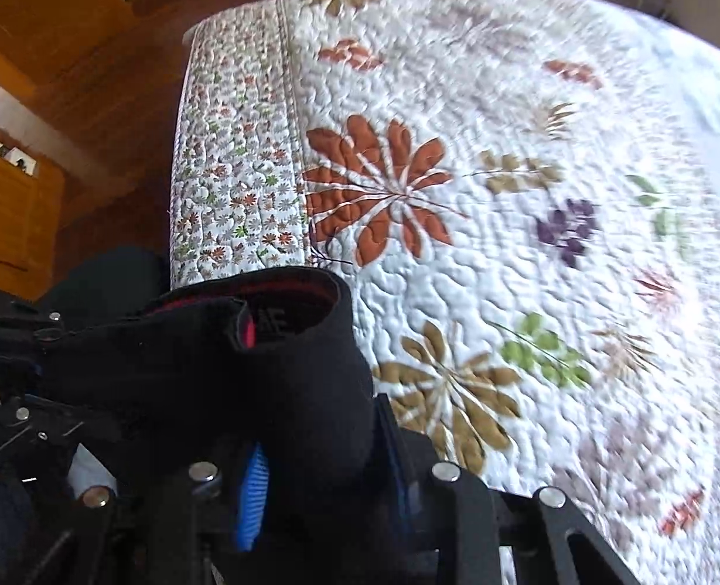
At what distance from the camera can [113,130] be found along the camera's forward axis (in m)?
1.144

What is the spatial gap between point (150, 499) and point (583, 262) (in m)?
0.387

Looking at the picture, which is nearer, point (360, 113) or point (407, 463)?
point (407, 463)

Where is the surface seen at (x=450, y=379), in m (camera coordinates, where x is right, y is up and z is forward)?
(0.080, -0.074, 0.303)

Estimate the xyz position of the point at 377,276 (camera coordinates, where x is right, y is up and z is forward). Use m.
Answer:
(0.016, 0.015, 0.324)

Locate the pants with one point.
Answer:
(229,366)

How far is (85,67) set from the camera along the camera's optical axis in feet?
4.325

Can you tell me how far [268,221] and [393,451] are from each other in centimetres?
30.1

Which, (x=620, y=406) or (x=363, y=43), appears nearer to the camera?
(x=620, y=406)

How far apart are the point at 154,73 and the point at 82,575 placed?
1780 mm

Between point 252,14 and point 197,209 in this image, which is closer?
point 197,209

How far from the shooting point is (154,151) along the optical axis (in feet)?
3.557

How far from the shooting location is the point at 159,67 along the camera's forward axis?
3.953 feet

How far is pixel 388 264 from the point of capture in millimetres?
325

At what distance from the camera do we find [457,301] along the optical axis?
316 millimetres

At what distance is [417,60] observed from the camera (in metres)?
0.383

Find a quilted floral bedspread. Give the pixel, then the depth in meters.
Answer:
[527,238], 0.327 meters

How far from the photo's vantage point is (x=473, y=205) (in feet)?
1.087

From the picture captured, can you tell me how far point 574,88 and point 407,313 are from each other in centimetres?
40.0
